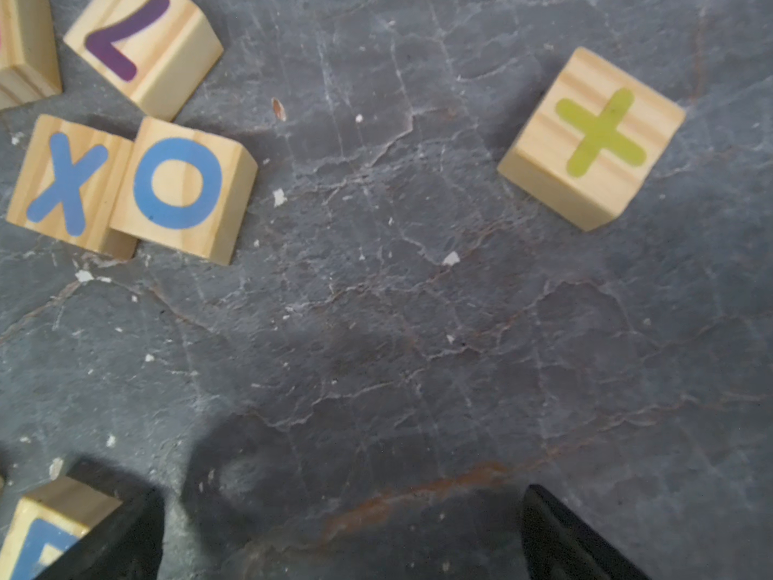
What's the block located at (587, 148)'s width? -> 3.0 centimeters.
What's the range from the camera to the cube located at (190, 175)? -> 9.6 centimeters.
